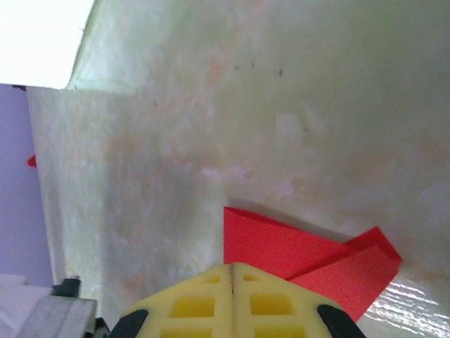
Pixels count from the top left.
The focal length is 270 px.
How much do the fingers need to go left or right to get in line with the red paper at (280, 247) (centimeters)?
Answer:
right: 2.4 centimeters
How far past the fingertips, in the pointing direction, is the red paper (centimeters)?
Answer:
~3.3 centimeters
